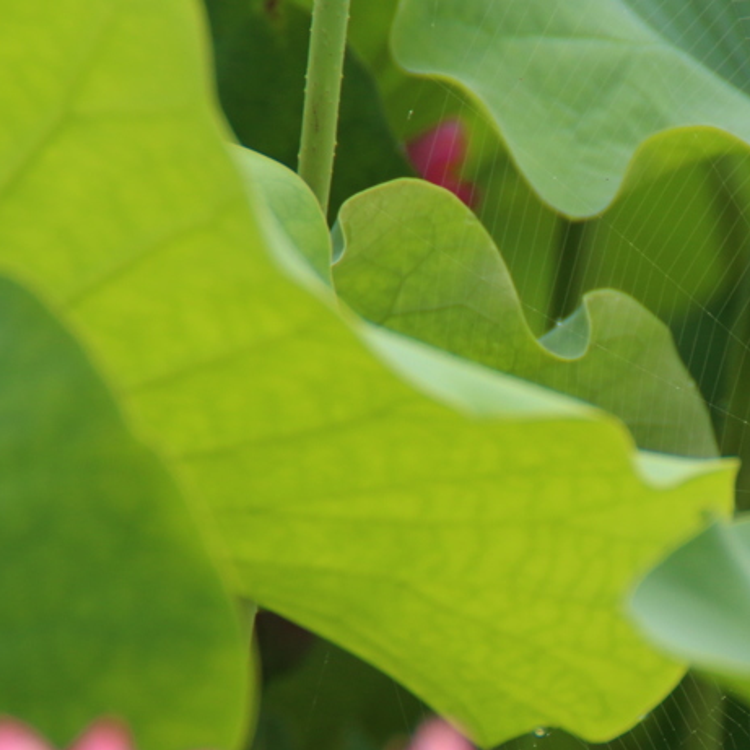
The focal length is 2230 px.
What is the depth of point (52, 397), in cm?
40.1
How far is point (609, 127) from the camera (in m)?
0.77
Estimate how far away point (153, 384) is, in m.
0.47
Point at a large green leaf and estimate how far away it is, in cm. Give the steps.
Location: (488, 319)
Edges: (342, 222), (715, 441)
Apparent size = sqrt((715 - 342)**2 + (441 - 222)**2) = 433 px
Actual size ~ 12.7 cm
Depth = focal length * actual size / apparent size = 2230 * 12.7 / 433 = 65.4 cm
